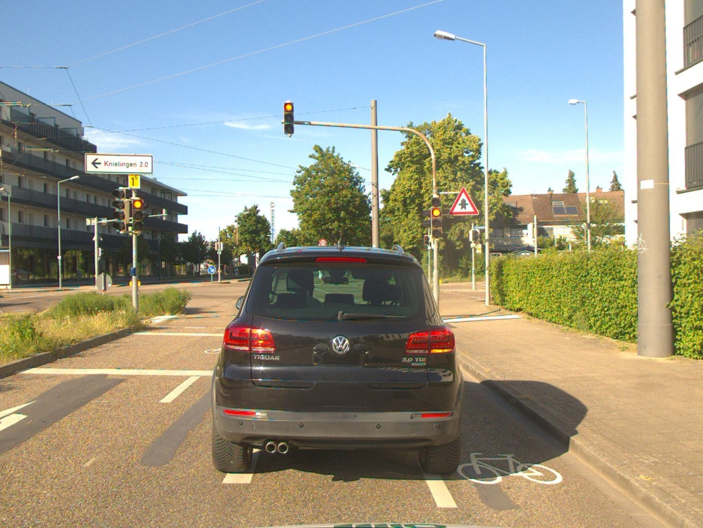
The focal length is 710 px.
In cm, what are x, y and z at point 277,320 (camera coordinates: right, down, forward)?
(-50, 36, 477)

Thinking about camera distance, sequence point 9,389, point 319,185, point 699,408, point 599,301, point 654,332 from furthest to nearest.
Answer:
point 319,185, point 599,301, point 654,332, point 9,389, point 699,408

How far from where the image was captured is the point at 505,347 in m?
12.5

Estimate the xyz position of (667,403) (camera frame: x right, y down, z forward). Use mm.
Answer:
(3249, 1367, 7291)

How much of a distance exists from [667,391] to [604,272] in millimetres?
5964

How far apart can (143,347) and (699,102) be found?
13.8m

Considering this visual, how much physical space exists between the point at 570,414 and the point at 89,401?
202 inches

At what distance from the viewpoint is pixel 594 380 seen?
8.77 meters

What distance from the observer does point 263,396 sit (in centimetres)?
465

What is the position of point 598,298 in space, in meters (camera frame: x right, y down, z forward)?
(4.82, 0.64, 13.83)

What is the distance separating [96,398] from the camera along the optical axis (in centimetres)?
807

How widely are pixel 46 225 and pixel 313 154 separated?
86.0 feet

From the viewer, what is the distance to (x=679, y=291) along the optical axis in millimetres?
10865

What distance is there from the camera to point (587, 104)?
104ft

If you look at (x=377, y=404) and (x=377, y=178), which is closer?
(x=377, y=404)

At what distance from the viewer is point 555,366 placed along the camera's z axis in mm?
10026

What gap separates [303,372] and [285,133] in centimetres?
1531

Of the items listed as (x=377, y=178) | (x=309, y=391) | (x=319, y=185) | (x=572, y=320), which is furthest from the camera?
(x=319, y=185)

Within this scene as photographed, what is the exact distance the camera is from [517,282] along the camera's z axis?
20174mm

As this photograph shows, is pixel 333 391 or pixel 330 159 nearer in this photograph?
pixel 333 391

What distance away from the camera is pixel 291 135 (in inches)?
758

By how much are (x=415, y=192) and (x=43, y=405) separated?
4289 centimetres
